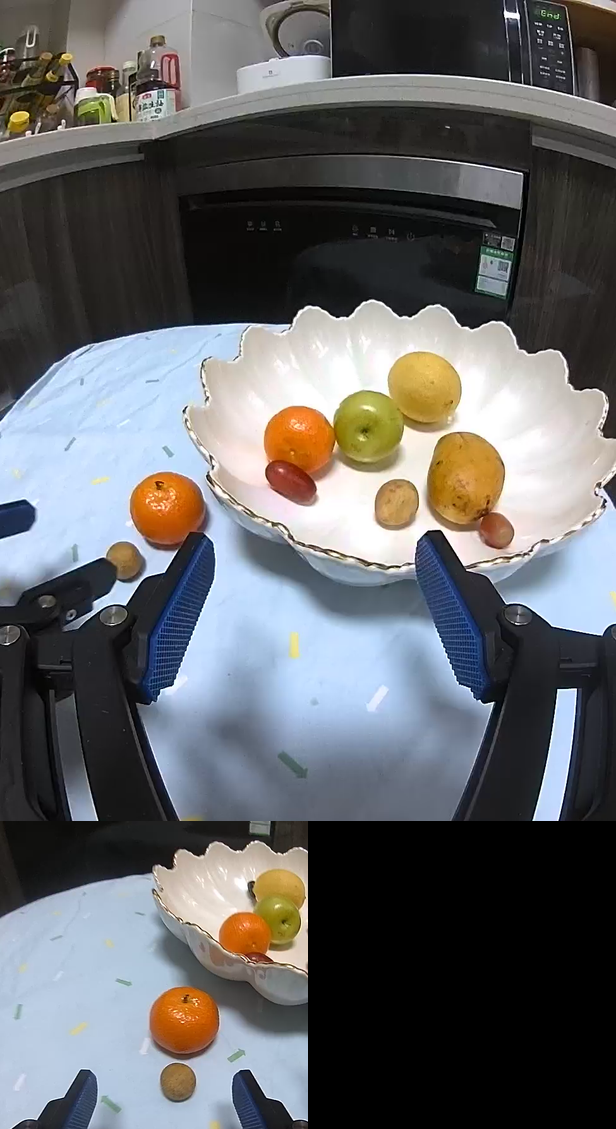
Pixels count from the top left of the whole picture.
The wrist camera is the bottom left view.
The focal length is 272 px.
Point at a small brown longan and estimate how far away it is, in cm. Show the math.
Pixel: (178, 1081)
Opposite edges: (160, 1082), (196, 1082)
Size in the image = 196 − 160 = 36 px
Physical size ≈ 2.1 cm
Distance from the camera = focal length × physical size ÷ size in the image = 272 × 2.1 ÷ 36 = 15.9 cm
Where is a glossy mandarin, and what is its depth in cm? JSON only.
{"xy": [183, 1019], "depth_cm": 16.4}
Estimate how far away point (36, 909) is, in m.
0.348
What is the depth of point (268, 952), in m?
0.241
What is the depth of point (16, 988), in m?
0.235
